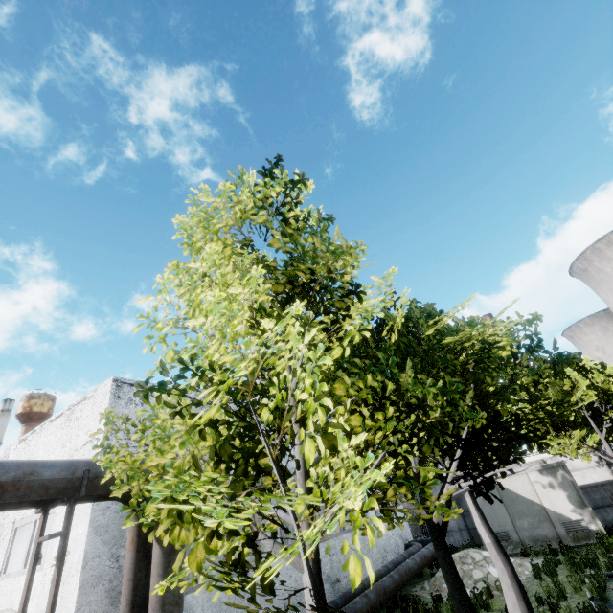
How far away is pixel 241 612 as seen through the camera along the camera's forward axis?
8.52 m

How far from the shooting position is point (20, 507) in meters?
5.32

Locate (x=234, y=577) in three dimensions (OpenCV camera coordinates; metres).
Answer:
(-2.08, 7.77, 8.80)

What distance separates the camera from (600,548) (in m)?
12.5

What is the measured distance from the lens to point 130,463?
3.81 metres

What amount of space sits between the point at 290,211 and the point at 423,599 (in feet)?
53.0

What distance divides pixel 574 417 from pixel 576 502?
20.3 ft

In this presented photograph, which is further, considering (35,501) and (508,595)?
(508,595)

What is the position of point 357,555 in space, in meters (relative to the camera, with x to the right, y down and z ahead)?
(2.29, 11.09, 13.68)

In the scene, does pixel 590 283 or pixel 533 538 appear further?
pixel 590 283

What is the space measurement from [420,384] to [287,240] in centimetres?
336

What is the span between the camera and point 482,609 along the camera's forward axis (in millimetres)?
10383

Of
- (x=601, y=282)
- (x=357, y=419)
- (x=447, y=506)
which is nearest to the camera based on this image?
(x=357, y=419)

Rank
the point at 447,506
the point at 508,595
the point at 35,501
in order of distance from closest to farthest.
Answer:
1. the point at 35,501
2. the point at 447,506
3. the point at 508,595

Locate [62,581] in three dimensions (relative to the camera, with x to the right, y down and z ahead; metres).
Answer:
(-5.21, 5.89, 6.55)

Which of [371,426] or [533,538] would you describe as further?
[533,538]

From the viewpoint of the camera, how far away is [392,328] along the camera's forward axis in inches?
308

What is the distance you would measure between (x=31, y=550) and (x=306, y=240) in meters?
10.7

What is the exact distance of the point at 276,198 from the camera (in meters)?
6.03

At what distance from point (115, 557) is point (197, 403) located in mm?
7299

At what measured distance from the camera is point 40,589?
6.93m

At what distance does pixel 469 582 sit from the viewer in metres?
12.3

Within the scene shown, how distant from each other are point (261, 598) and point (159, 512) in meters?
7.94
